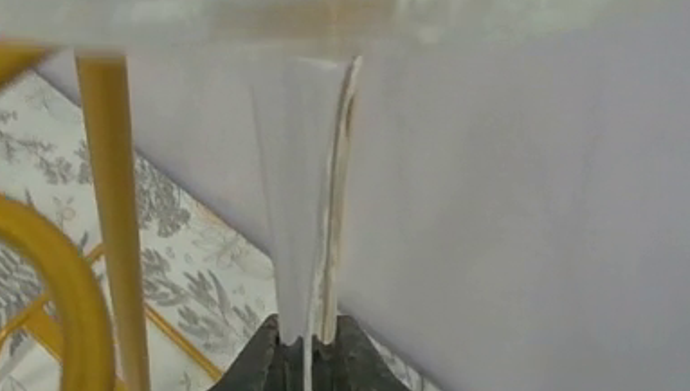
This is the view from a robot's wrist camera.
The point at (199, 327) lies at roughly 41.3 centimeters from the camera.
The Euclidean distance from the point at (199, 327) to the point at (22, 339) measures 9.0 centimeters.
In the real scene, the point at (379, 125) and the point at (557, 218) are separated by 8.1 centimeters, point to point.
